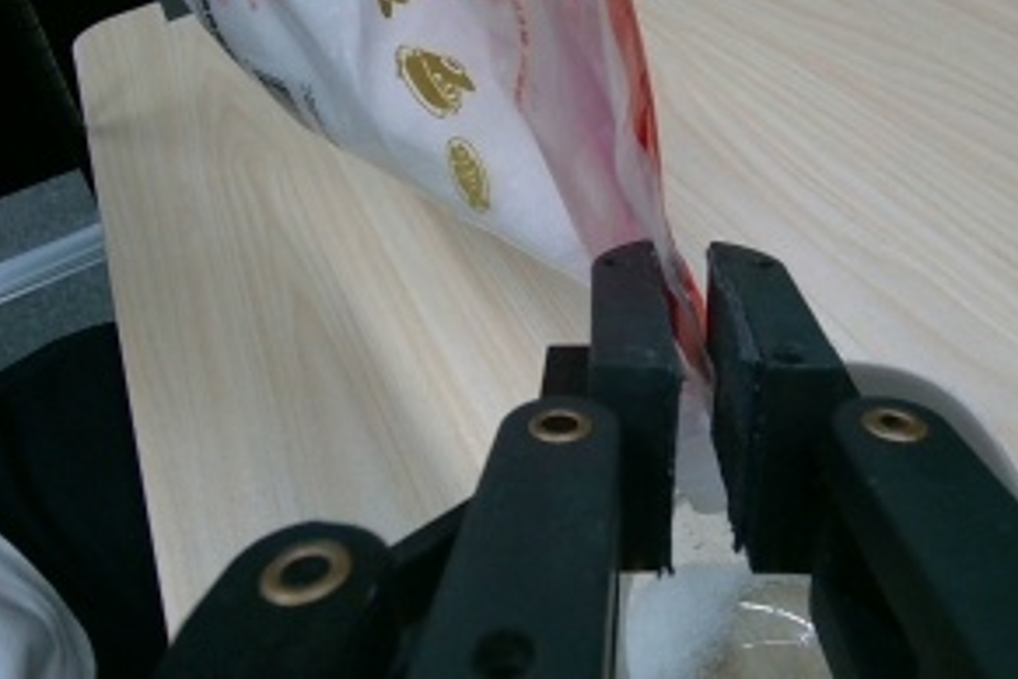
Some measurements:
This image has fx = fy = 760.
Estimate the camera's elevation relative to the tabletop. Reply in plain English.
The camera is at 22.2 cm.

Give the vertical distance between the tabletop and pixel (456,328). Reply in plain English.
It's 0.0 cm up.

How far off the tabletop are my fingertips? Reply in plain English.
The drop is 13.3 cm.

